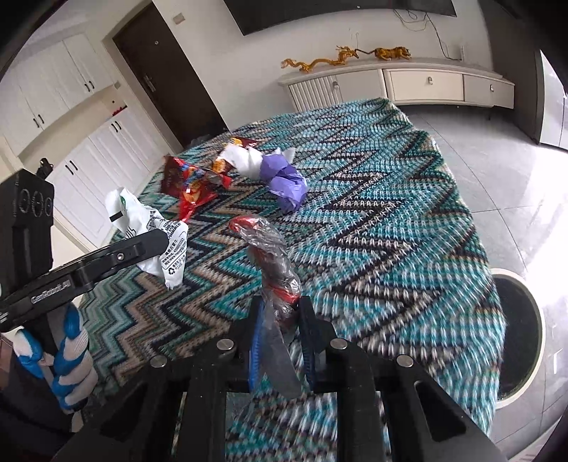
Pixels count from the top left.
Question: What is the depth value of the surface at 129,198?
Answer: 14.4 cm

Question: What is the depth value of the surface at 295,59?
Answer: 107.0 cm

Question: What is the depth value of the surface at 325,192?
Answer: 20.1 cm

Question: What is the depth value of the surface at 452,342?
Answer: 8.8 cm

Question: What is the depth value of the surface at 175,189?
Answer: 24.1 cm

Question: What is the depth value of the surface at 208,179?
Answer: 25.3 cm

